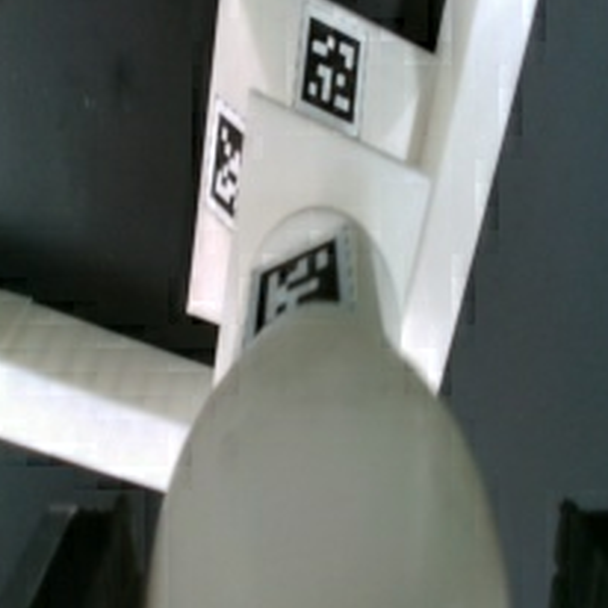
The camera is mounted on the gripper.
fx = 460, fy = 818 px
What's the distance to the spot at pixel column 541, row 385 from the camera position?
23.1 centimeters

What's the distance to the spot at pixel column 565, row 299 from the camera position?
22.0 centimeters

What's the distance to the spot at pixel column 33, row 355 from the camera position?
18.3 centimeters

